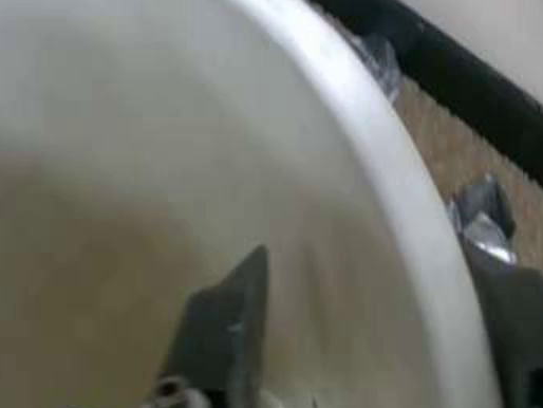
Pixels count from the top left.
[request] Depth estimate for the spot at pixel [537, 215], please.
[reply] roughly 36.1 cm
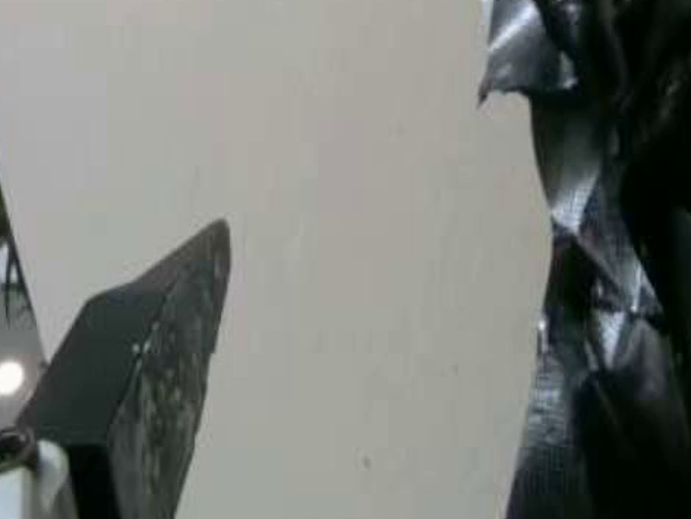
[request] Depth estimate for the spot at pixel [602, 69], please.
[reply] roughly 12.7 cm
